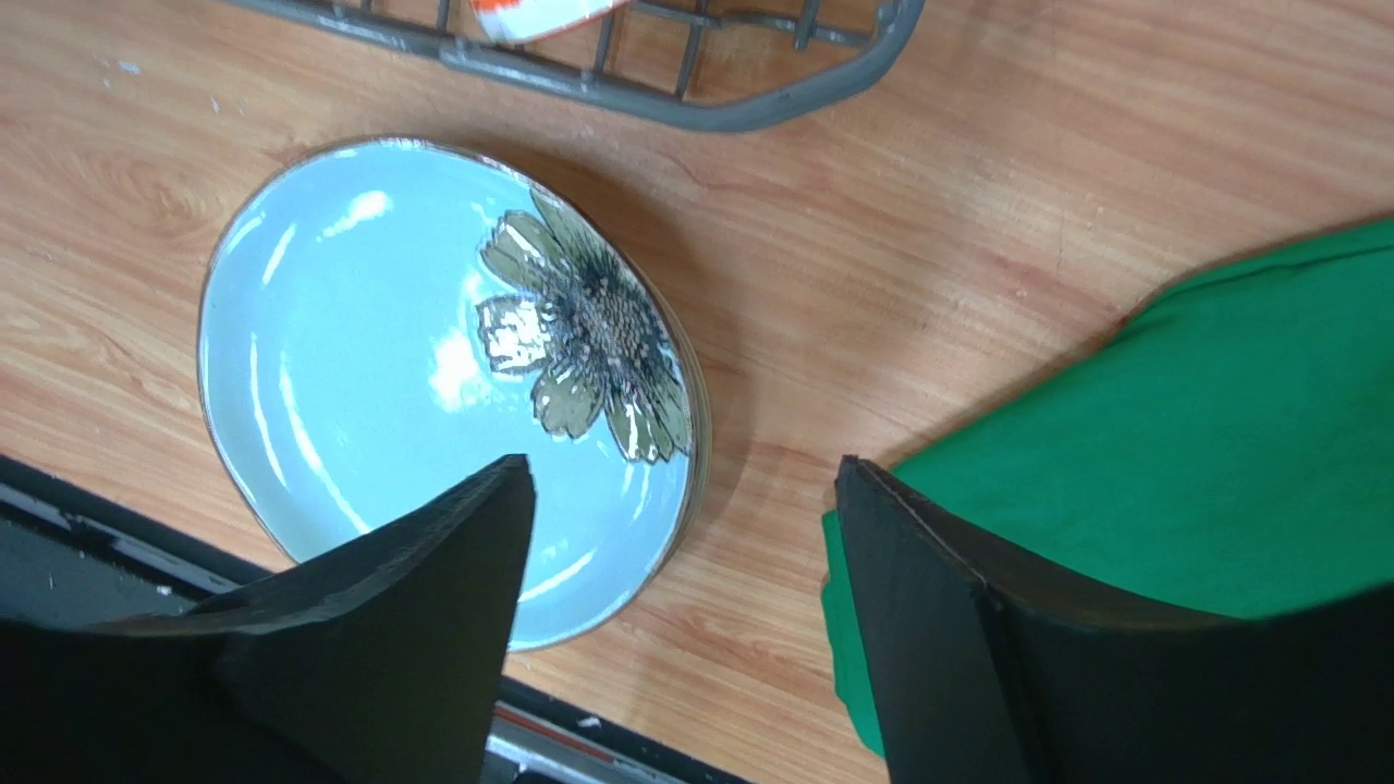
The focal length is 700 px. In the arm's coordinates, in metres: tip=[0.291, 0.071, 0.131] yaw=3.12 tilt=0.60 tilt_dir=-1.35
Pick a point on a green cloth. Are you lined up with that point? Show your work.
Green cloth: at (1183, 469)
Where the gripper would land if lowered vertically: (742, 342)
Offset right in the image ≈ 0.147 m
Offset up in the image ≈ -0.033 m
Image right, in the arm's axes = (cos(yaw), sin(yaw)) = (cos(3.12), sin(3.12)) = (-1.000, 0.022)
Image up, in the arm's axes = (-sin(yaw), cos(yaw)) = (-0.022, -1.000)
Move = offset right × image right + offset up × image up = 0.147 × (-1.000, 0.022) + (-0.033) × (-0.022, -1.000) = (-0.146, 0.036) m
Target = tip + move = (0.291, 0.071) + (-0.146, 0.036) = (0.145, 0.107) m
Distance to move = √((-0.146)² + 0.036²) = 0.150 m
Lined up (within 0.02 m)? 0.150 ≥ 0.02, so no
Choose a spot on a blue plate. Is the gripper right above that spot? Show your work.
Blue plate: at (438, 333)
Where the gripper would land if lowered vertically: (742, 342)
Offset right in the image ≈ -0.115 m
Offset up in the image ≈ 0.004 m
Image right, in the arm's axes = (cos(yaw), sin(yaw)) = (cos(3.12), sin(3.12)) = (-1.000, 0.022)
Image up, in the arm's axes = (-sin(yaw), cos(yaw)) = (-0.022, -1.000)
Move = offset right × image right + offset up × image up = -0.115 × (-1.000, 0.022) + 0.004 × (-0.022, -1.000) = (0.115, -0.007) m
Target = tip + move = (0.291, 0.071) + (0.115, -0.007) = (0.406, 0.064) m
Distance to move = √(0.115² + (-0.007)²) = 0.115 m
Lined up (within 0.02 m)? 0.115 ≥ 0.02, so no
